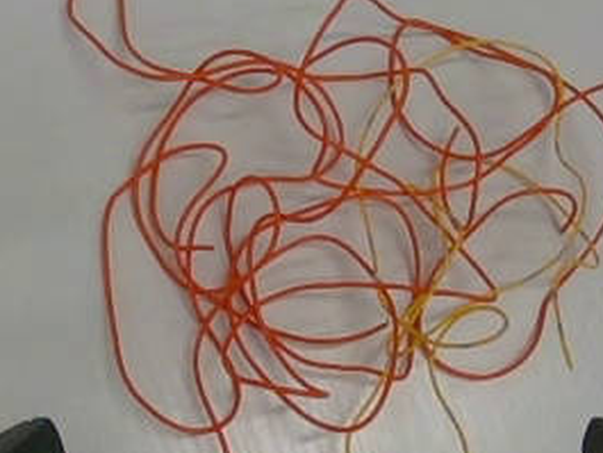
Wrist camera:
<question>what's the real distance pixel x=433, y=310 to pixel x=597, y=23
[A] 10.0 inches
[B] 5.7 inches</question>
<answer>B</answer>
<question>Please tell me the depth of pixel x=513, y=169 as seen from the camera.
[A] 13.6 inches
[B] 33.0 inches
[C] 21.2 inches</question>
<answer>A</answer>
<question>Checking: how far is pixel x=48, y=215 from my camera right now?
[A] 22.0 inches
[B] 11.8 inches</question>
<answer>B</answer>
